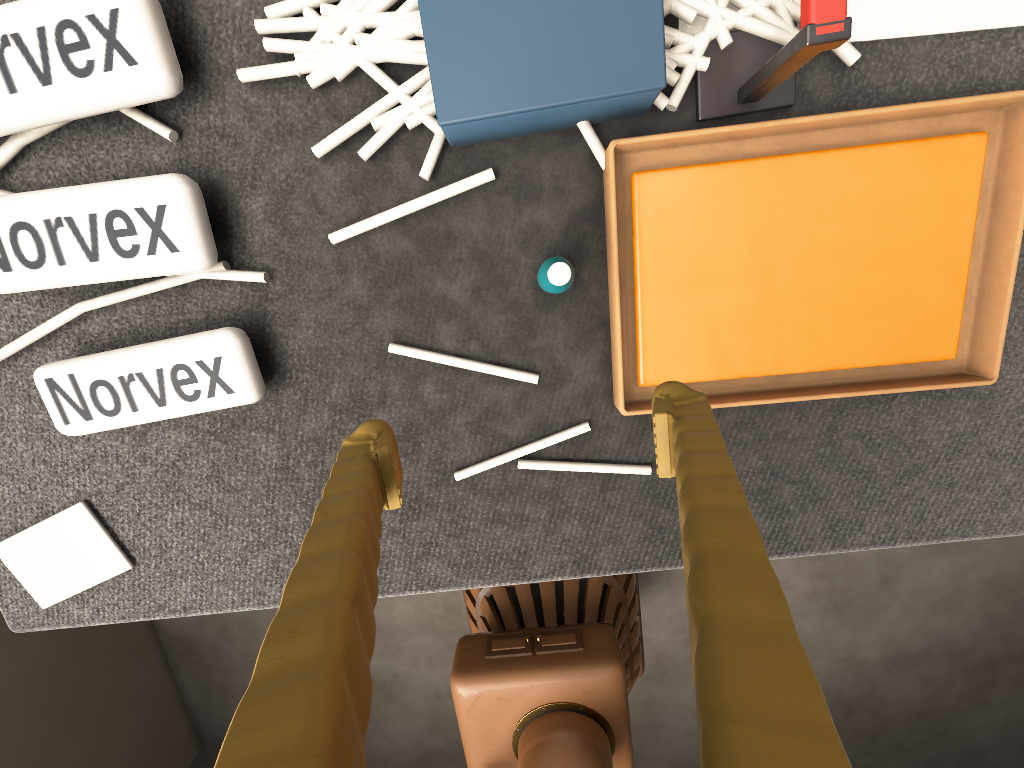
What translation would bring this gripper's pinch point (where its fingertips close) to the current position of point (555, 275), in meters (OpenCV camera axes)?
(0.046, -0.160, 0.263)

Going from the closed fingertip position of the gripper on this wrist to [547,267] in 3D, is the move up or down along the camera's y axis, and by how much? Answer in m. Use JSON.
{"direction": "up", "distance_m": 0.178}

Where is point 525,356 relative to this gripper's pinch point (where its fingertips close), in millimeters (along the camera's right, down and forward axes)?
(15, -72, 419)

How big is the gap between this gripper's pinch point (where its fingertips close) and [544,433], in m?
0.45

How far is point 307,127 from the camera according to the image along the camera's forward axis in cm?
58.6

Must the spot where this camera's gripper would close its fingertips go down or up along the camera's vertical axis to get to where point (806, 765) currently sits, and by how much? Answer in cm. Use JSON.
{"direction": "down", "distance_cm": 2.1}

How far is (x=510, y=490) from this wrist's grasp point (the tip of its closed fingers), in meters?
0.50

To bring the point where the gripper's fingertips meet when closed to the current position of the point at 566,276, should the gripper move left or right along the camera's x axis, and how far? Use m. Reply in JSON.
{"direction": "right", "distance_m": 0.059}

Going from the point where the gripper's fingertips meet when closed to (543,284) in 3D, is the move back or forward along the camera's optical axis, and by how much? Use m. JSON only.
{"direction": "forward", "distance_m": 0.310}

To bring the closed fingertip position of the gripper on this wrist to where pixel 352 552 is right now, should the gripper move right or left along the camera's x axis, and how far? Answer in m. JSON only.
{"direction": "left", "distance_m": 0.052}

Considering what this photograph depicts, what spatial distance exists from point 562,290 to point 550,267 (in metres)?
0.06

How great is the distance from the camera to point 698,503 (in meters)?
0.12

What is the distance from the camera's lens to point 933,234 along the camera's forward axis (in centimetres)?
56.7

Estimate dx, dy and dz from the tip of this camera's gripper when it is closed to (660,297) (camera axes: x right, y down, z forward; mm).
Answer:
(211, -155, 367)

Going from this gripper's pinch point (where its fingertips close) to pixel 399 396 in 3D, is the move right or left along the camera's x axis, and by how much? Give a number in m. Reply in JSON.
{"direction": "left", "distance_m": 0.192}

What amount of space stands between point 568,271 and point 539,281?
0.07m

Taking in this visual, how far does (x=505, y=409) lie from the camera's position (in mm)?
672

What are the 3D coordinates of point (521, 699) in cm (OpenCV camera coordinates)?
(1.9, 63.3, 81.9)

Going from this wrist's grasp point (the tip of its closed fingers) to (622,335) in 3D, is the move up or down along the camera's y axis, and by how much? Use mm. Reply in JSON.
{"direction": "up", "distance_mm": 103}
